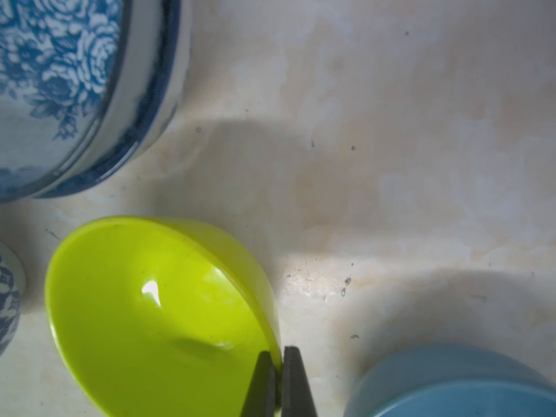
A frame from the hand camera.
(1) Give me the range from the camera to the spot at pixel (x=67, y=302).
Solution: 10.3 centimetres or so.
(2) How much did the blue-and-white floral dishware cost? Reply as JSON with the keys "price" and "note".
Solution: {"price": null, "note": "The price can't be told from the photo."}
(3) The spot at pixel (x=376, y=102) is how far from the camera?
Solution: The camera is 11.1 centimetres from the spot at pixel (x=376, y=102).
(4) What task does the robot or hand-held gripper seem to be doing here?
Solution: It seems to be picking up or placing the lime-green bowl by its rim.
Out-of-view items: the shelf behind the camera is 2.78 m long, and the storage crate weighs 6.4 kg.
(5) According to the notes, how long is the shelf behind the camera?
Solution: 2.78 m
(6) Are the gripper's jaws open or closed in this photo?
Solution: Nearly closed, around a rim
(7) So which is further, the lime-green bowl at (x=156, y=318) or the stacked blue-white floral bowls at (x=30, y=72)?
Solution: It's the lime-green bowl.
